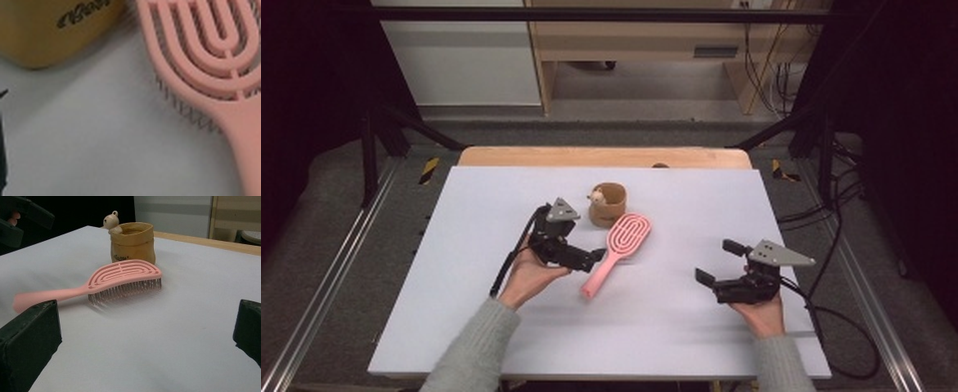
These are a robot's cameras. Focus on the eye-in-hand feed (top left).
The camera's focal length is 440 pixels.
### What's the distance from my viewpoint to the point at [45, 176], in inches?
8.0 inches.

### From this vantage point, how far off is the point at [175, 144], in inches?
8.2 inches.

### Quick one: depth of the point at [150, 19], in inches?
7.8 inches.

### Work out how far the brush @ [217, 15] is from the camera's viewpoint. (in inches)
8.1 inches.

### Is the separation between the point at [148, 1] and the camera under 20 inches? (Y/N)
Y.

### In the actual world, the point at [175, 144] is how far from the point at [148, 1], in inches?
2.7 inches.

